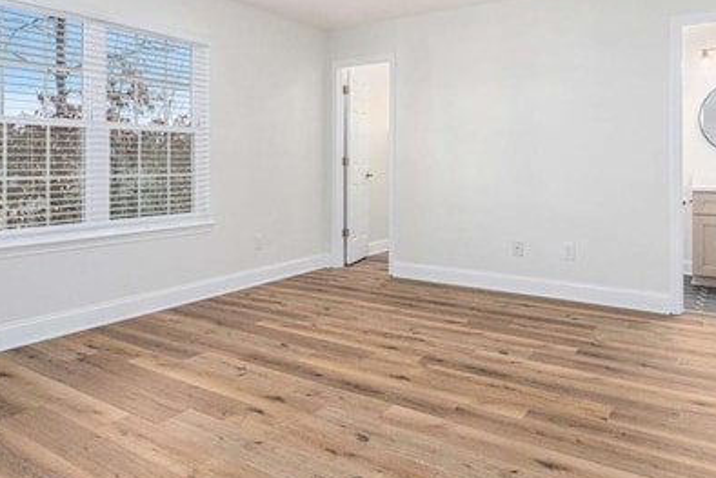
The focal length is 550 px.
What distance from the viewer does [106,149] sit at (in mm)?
3858

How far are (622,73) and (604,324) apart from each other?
193 cm

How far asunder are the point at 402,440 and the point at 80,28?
10.9 ft

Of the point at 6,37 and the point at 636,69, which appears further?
the point at 636,69

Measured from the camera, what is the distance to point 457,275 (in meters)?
5.23

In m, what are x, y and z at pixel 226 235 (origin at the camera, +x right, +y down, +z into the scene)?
(-1.16, -0.04, 4.82)

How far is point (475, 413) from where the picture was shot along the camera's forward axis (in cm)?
254

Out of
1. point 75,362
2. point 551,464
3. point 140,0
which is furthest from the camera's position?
point 140,0

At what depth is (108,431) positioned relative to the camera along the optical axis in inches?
92.6

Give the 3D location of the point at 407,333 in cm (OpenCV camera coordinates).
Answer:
(32, 61, 373)

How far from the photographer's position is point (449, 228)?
5244 millimetres

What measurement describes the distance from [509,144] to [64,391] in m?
3.82

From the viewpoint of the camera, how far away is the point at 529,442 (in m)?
2.28

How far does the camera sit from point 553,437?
2332 mm

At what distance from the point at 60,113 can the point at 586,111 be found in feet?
12.9

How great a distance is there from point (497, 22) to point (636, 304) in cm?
260

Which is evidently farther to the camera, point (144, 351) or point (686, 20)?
point (686, 20)

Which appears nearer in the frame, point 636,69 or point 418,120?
point 636,69

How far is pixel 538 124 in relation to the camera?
469 centimetres

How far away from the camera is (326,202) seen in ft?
19.6

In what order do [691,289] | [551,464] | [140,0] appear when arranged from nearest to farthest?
[551,464], [140,0], [691,289]

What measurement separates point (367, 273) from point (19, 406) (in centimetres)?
358

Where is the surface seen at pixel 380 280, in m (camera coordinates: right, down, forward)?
(0.21, 0.39, 5.39)
